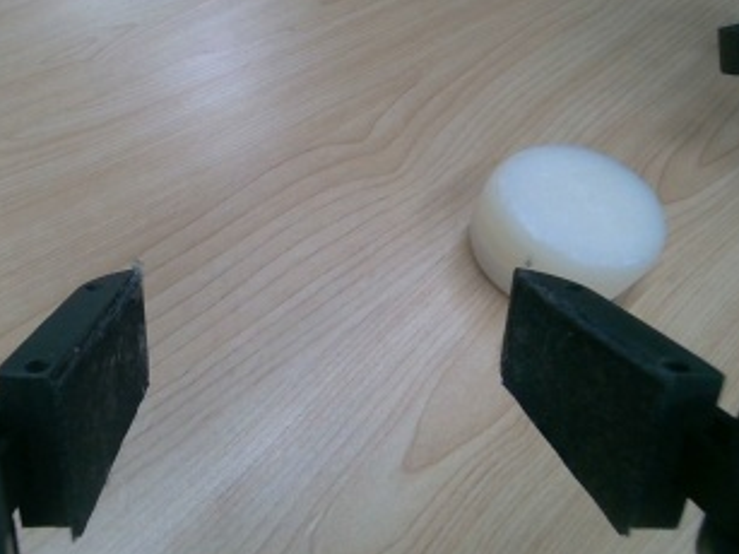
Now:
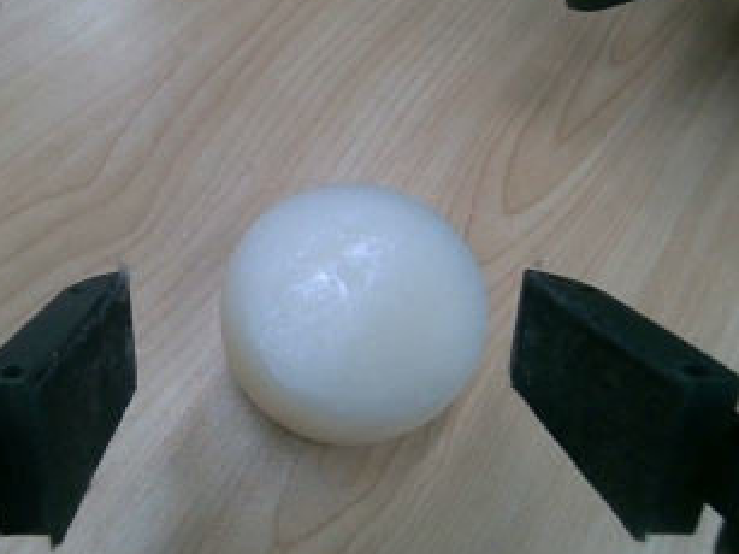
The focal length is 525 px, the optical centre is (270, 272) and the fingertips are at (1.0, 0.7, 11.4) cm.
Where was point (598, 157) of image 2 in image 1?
[732, 179]
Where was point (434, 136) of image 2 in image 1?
[604, 148]
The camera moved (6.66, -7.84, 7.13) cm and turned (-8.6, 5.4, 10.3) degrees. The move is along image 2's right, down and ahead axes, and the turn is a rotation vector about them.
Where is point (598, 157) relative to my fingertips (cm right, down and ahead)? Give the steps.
In image 1: (732, 179)
Lens distortion: small
Corrected for the turn = (732, 179) rotated by (8.6, -5.4, -10.3) degrees = (641, 29)
Parallax in y = 29 − 157 = -128 px
Pixels from centre = 29 − 272 = -243 px
Depth = (focal length × move down − pixels from centre × move ahead) ÷ parallax = (525 × (-7.84) − (-243) × 7.13) ÷ (-128) = (-4116 − (-1732.59)) ÷ (-128) = -2383.41 ÷ (-128) = 18.6 cm
Right of the camera = (x − centre x) × depth ÷ focal length = (598 − 270) × 18.6 ÷ 525 = 11.6 cm
Down from the camera = (y − centre y) × depth ÷ focal length = (157 − 272) × 18.6 ÷ 525 = -4.1 cm
Offset = (right, down, depth) − fingertips = (11.6, -4.1, 18.6) − (1.0, 0.7, 11.4) = (10.6, -4.8, 7.2) cm
If I closed now, would that point be between the fingertips? no
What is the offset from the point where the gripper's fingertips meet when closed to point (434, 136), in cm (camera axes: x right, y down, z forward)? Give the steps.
In image 1: (604, 148)
Lens distortion: small
Corrected for the turn = (604, 148) rotated by (8.6, -5.4, -10.3) degrees = (520, 16)
Parallax in y = 16 − 136 = -120 px
Pixels from centre = 16 − 272 = -256 px
Depth = (focal length × move down − pixels from centre × move ahead) ÷ parallax = (525 × (-7.84) − (-256) × 7.13) ÷ (-120) = (-4116 − (-1825.28)) ÷ (-120) = -2290.72 ÷ (-120) = 19.1 cm
Right of the camera = (x − centre x) × depth ÷ focal length = (434 − 270) × 19.1 ÷ 525 = 6.0 cm
Down from the camera = (y − centre y) × depth ÷ focal length = (136 − 272) × 19.1 ÷ 525 = -4.9 cm
Offset = (right, down, depth) − fingertips = (6.0, -4.9, 19.1) − (1.0, 0.7, 11.4) = (5.0, -5.6, 7.7) cm
If I closed now, would that point be between the fingertips? no
